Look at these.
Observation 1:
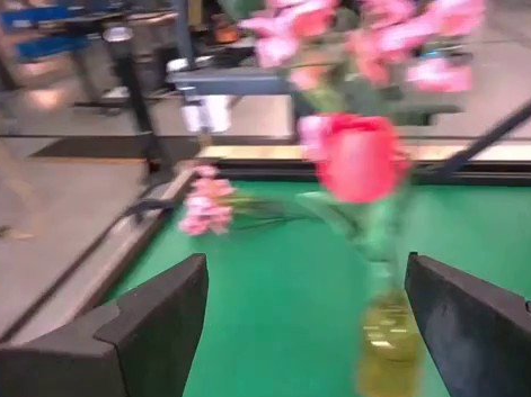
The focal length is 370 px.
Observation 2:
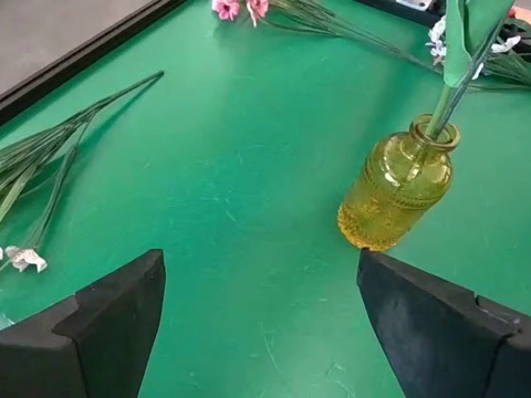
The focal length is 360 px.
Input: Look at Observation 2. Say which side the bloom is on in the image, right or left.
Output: left
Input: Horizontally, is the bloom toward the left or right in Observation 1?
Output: right
